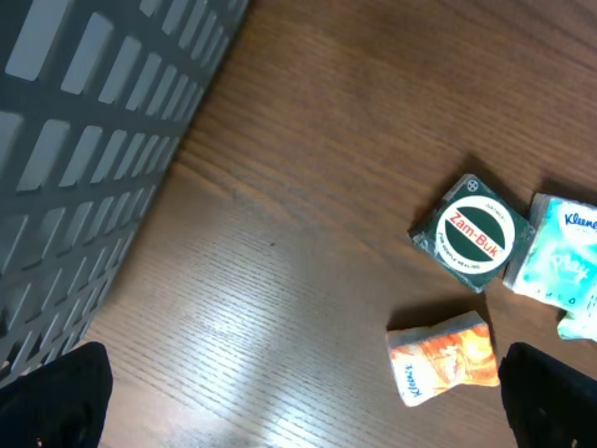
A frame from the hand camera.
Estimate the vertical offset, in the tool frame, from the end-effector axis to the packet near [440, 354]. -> 138 mm down
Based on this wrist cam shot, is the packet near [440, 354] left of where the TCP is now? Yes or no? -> No
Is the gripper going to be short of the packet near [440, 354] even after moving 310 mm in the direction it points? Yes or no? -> No
